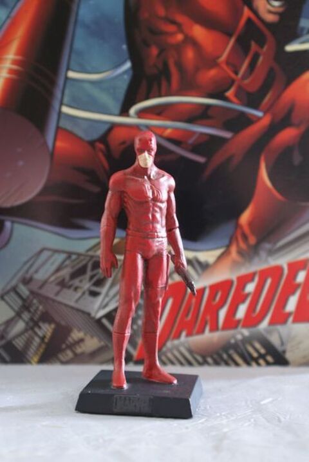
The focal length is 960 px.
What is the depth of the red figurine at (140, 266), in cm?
35.1
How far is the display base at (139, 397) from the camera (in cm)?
35.2
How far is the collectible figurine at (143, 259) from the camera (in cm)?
35.1
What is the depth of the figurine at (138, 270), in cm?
35.1
